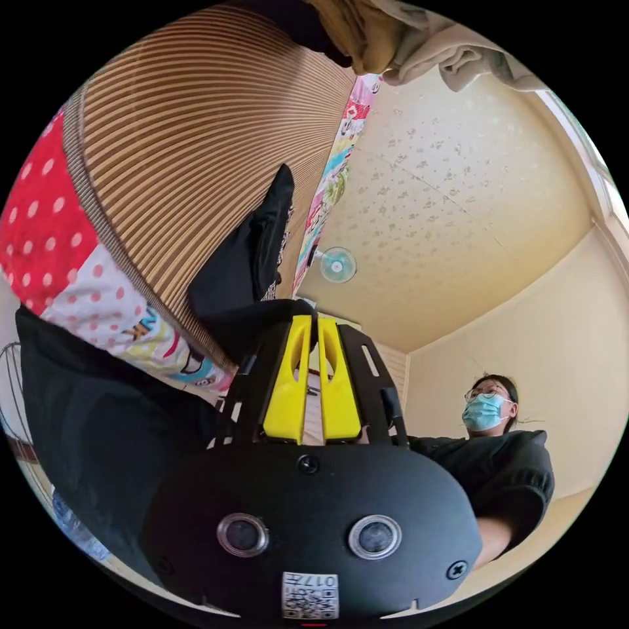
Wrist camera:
How far away does point 453,425 sit from the point where this was shot? I need it in m. Number only.
Answer:
1.82
From the camera, how far is point 416,343? I need it in m. Number only.
Answer:
2.99
Estimate how far point 453,425 lies from point 402,265 in the physical scene. I need it in m. Number only.
Answer:
2.17
How far is point 322,241 from me, looking through this camera? I need it in m. Number only.
Answer:
1.87
What's the range from the camera to point 350,172? I need it in m. Number only.
Answer:
1.20
